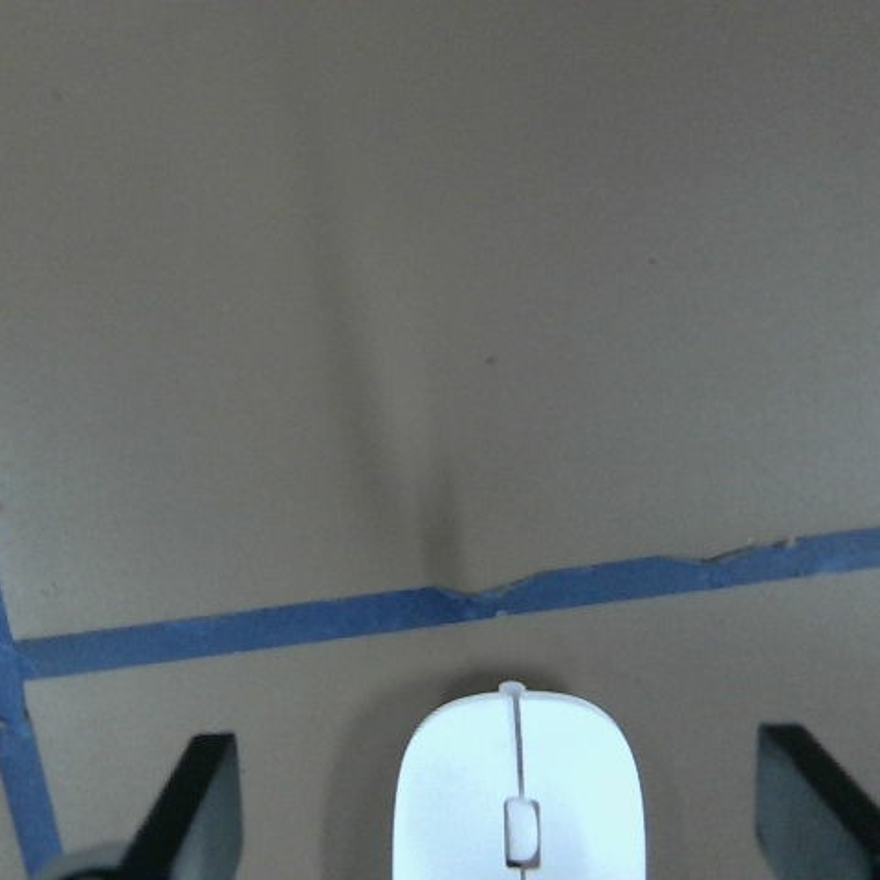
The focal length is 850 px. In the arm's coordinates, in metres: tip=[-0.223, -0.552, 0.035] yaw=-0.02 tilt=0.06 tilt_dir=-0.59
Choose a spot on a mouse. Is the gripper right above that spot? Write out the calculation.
Mouse: at (517, 791)
Where the gripper would land: (470, 657)
Gap right in the picture ≈ 0.007 m
Gap up in the picture ≈ -0.023 m
Picture right, in the arm's axes = (cos(yaw), sin(yaw)) = (cos(-0.02), sin(-0.02)) = (1.000, -0.020)
Picture up, in the arm's axes = (-sin(yaw), cos(yaw)) = (0.020, 1.000)
Move = gap right × picture right + gap up × picture up = 0.007 × (1.000, -0.020) + (-0.023) × (0.020, 1.000) = (0.007, -0.023) m
Goal = tip + move = (-0.223, -0.552) + (0.007, -0.023) = (-0.216, -0.575) m
Distance to move = √(0.007² + (-0.023)²) = 0.024 m
Lined up (within 0.02 m)? 0.024 ≥ 0.02, so no
